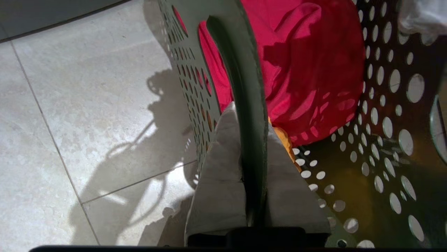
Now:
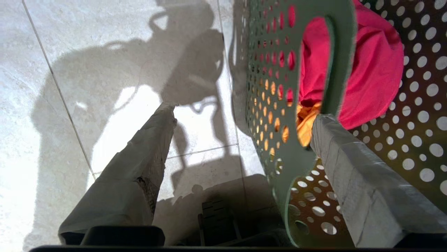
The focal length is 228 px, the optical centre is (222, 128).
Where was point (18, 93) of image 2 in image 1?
[11, 134]
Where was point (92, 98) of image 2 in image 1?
[77, 129]
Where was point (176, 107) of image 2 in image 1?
[153, 126]
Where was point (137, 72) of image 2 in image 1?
[115, 100]
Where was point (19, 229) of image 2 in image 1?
out of view
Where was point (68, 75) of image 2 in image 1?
[55, 112]
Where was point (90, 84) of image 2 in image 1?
[75, 117]
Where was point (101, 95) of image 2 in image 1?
[85, 125]
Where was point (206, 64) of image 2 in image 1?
[175, 84]
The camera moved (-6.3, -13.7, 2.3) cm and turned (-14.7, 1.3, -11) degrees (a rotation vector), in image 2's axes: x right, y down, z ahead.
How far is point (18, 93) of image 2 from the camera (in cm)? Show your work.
Match in image 1: (11, 134)
Lens distortion: small
Without the rotation = (11, 134) rotated by (14.7, -1.3, 11) degrees = (-1, 30)
Shift in y = 30 - 93 = -63 px
Pixels from centre = 30 - 128 = -98 px
Depth = (focal length * move down - pixels from centre * move ahead) / shift = (228 * (-13.7) - (-98) * 2.3) / (-63) = (-3123.6 - (-225.4)) / (-63) = -2898.2 / (-63) = 46.0 cm
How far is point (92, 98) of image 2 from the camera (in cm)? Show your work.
Match in image 1: (77, 129)
Lens distortion: small
Without the rotation = (77, 129) rotated by (14.7, -1.3, 11) degrees = (71, 39)
Shift in y = 39 - 98 = -59 px
Pixels from centre = 39 - 128 = -89 px
Depth = (focal length * move down - pixels from centre * move ahead) / shift = (228 * (-13.7) - (-89) * 2.3) / (-59) = (-3123.6 - (-204.7)) / (-59) = -2918.9 / (-59) = 49.5 cm
